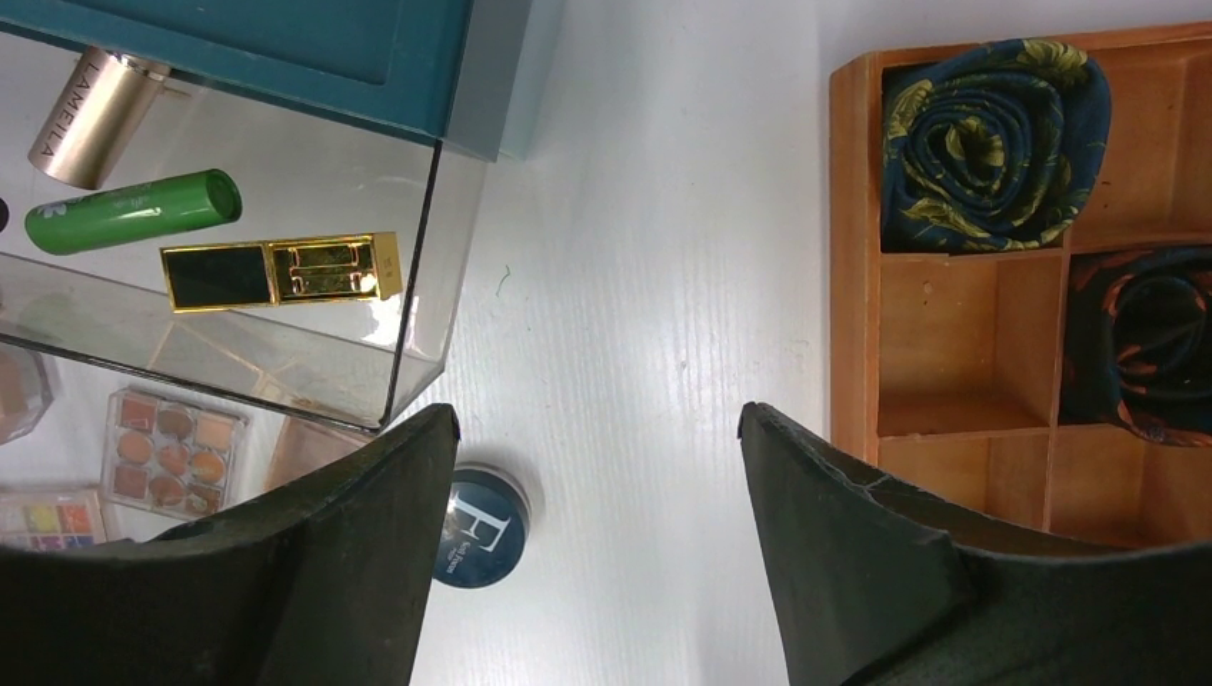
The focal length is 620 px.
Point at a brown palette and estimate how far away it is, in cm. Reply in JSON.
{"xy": [170, 439], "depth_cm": 34.0}
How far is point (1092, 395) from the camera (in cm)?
26.5
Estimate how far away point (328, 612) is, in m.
0.080
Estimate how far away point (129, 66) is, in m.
0.200
